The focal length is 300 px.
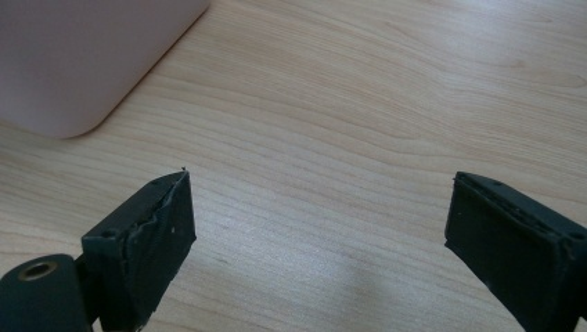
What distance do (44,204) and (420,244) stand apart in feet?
0.570

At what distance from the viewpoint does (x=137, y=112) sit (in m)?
0.164

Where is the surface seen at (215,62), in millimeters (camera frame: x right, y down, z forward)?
(-48, -64, 185)

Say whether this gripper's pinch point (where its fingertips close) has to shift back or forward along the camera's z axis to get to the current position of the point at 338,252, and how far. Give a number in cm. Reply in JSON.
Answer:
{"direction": "forward", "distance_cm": 2.3}

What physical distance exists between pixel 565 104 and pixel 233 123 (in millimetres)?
208

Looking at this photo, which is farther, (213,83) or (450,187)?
(213,83)

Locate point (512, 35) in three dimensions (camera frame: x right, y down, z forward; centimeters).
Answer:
(16.3, -9.7, 22.1)

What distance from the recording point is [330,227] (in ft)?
0.462

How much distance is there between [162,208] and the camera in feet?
0.237

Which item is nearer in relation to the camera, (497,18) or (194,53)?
(194,53)

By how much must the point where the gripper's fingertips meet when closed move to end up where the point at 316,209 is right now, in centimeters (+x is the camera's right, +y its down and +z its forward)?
(0.2, 1.5, 3.2)

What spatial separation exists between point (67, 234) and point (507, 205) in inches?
6.41

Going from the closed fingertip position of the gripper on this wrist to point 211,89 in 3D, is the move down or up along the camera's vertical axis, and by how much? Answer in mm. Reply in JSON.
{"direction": "up", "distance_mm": 51}

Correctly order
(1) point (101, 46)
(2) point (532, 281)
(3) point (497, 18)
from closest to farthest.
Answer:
(2) point (532, 281) < (1) point (101, 46) < (3) point (497, 18)

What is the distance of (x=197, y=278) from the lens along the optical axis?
126 millimetres

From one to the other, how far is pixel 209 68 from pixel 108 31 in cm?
5.7

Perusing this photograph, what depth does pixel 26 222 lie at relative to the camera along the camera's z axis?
13.2 centimetres

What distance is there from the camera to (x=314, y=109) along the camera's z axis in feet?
0.569

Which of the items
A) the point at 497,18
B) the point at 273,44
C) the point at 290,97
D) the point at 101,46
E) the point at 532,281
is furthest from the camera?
the point at 497,18

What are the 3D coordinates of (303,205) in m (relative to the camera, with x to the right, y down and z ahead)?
(0.005, 0.019, 0.145)

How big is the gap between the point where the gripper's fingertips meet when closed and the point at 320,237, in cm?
3.7

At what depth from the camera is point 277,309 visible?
0.123 metres

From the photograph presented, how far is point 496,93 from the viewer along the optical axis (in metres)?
0.191

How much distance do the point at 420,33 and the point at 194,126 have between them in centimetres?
16.9

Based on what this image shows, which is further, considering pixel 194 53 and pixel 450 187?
pixel 194 53

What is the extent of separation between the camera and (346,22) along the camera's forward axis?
0.214 meters

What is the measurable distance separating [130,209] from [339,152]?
11.3cm
